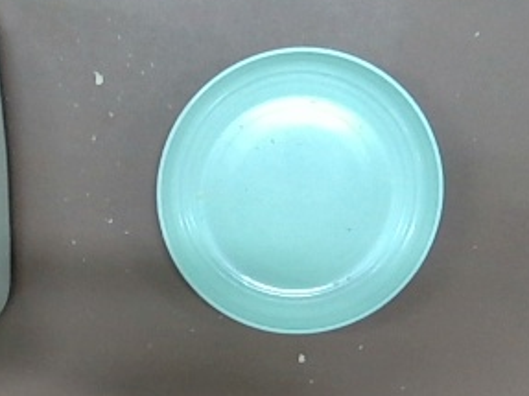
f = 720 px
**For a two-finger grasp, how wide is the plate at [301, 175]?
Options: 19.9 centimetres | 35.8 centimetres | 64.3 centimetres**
19.9 centimetres

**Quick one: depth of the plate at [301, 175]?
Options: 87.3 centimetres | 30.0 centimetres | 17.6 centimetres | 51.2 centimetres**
51.2 centimetres

